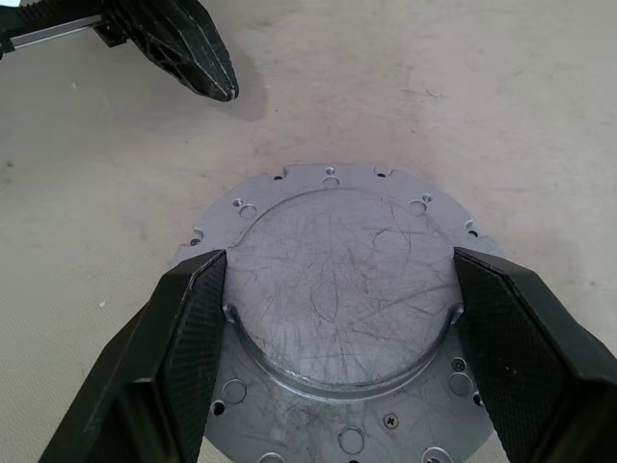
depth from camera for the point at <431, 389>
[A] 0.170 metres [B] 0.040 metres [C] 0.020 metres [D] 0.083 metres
D
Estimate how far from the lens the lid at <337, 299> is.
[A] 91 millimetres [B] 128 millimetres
A
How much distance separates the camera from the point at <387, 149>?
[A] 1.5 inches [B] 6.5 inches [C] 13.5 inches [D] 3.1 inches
B
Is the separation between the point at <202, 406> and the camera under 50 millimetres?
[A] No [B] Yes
A
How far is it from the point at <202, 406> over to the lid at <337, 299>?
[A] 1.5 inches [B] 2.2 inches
A
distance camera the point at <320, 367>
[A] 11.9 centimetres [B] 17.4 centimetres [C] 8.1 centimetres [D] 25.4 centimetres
C
